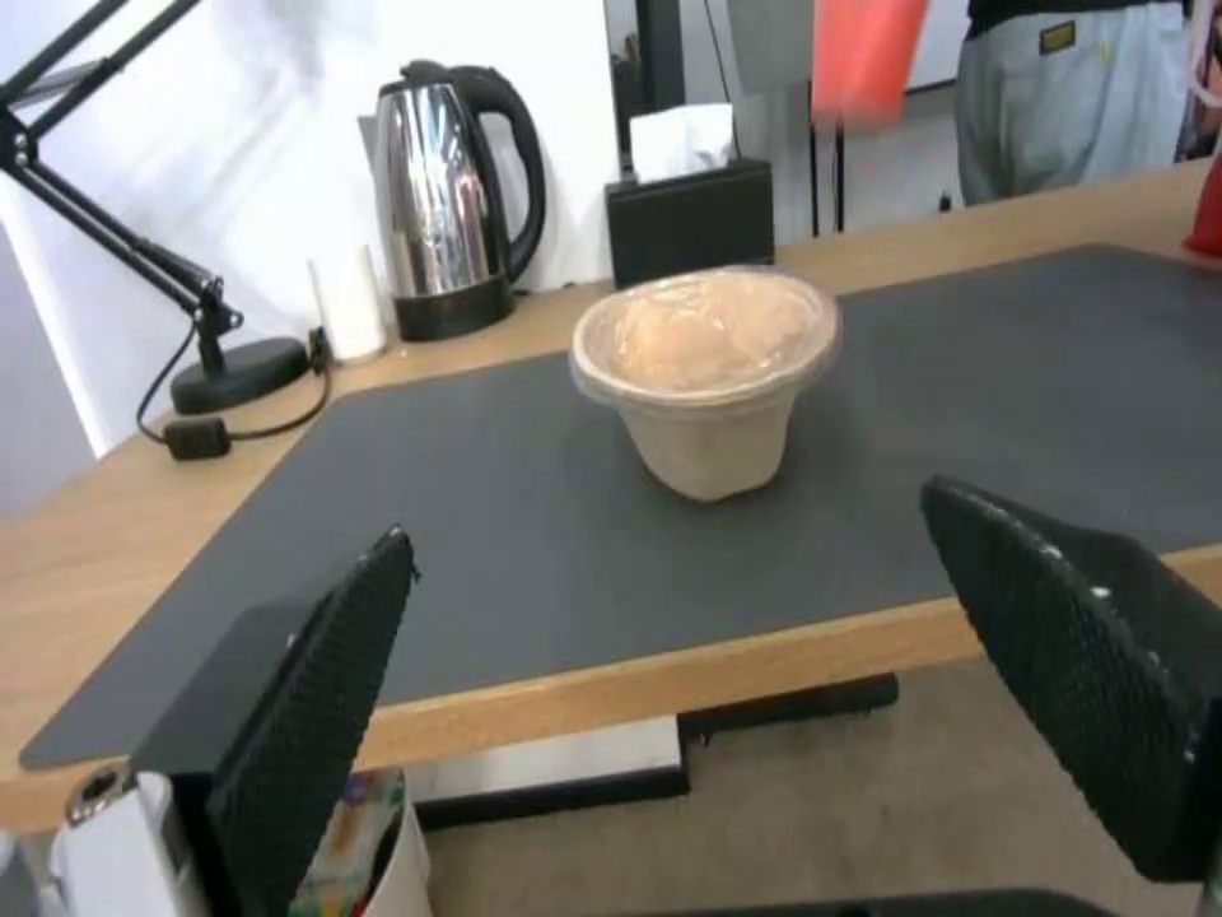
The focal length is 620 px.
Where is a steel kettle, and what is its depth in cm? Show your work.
Location: (456, 259)
Edges: (377, 205), (543, 186)
Size in the image = √((543 - 377)² + (205 - 186)²) = 167 px
Physical size ≈ 19.5 cm
Distance from the camera = focal length · physical size / size in the image = 620 · 19.5 / 167 = 72.4 cm
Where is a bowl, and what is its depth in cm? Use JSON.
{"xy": [702, 358], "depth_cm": 41.2}
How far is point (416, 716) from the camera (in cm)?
24.0
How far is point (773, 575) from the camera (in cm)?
26.9
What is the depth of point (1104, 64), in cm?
103.6
